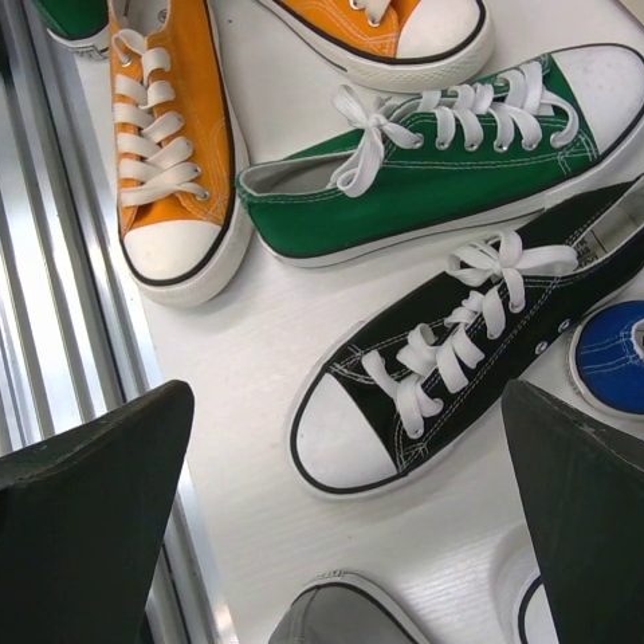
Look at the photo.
Question: If the wrist camera rolled 180 degrees about its lens axis, on which side of the orange shoe @ x=187, y=228 would the green sneaker @ x=490, y=150 appear, right or left?
Answer: left

Question: If this image loads line by line from the top down, which of the green shoe @ x=77, y=23 or the green sneaker @ x=490, y=150 appears on screen first?
Answer: the green shoe

Question: To slide the green shoe @ x=77, y=23 to the horizontal centre of the photo, which way should it move, left or right?
Answer: right

Question: Does a push to the left in the image carry the green sneaker @ x=490, y=150 away from or toward the green shoe @ x=77, y=23?
Answer: toward

Question: Taking image rows numbered from the top, is the row of the green shoe @ x=77, y=23 minus the row of the black sneaker @ x=401, y=389 negative or positive?
Answer: negative

Question: A point further along the ray from the orange shoe @ x=187, y=228 past the black sneaker @ x=401, y=389 lies on which side of the black sneaker @ x=401, y=389, left or right?
Answer: right

